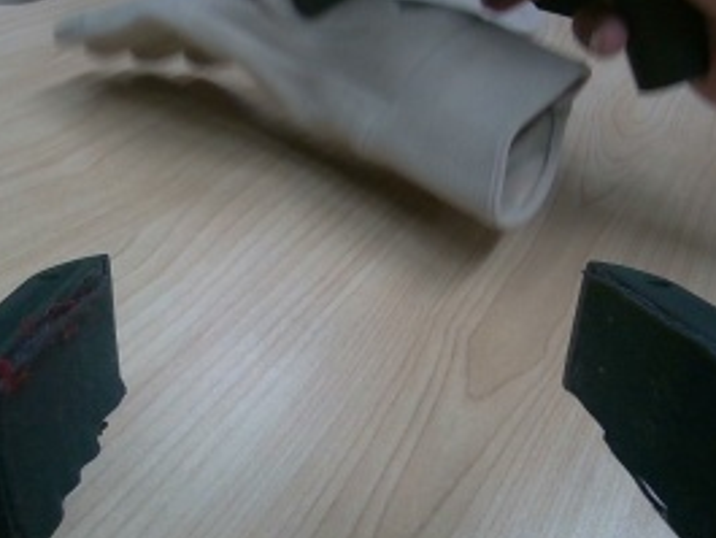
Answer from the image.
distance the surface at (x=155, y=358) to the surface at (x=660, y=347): 133 mm
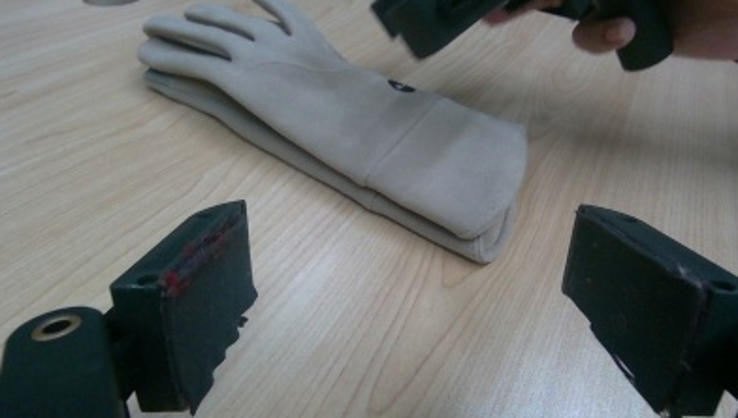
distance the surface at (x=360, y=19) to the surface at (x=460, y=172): 248 mm
